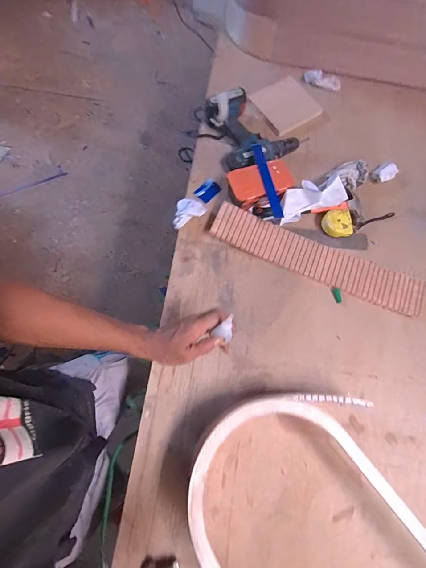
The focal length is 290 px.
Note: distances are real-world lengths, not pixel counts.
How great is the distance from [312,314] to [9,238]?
5.011ft

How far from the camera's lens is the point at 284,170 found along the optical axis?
2.274 ft

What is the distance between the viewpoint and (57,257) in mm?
1481

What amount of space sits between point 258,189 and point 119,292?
3.516ft

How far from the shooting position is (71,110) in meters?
1.767

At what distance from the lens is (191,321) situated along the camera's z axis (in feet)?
1.560

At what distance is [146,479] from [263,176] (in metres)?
0.674

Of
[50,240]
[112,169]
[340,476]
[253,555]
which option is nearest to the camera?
[253,555]

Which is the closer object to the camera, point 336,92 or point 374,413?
point 374,413

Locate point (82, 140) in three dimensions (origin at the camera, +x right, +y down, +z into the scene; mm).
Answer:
(-777, -851, 1730)

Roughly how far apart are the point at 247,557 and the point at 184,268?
55.3 centimetres

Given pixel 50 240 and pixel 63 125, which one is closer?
pixel 50 240

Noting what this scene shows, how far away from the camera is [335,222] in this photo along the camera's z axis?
0.688 metres

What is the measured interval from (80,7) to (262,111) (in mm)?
1975

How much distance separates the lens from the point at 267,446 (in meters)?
0.564

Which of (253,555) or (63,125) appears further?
(63,125)

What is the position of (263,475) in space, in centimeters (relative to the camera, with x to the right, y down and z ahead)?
(9.5, 36.1, 55.0)

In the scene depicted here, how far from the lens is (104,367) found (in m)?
0.642

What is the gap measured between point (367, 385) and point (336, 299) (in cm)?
19.1

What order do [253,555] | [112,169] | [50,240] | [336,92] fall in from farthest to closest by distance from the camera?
[112,169]
[50,240]
[336,92]
[253,555]

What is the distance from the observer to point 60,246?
150.4 cm

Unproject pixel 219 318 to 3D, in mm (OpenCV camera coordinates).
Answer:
(11, 56, 469)

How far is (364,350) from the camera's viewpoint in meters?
0.631
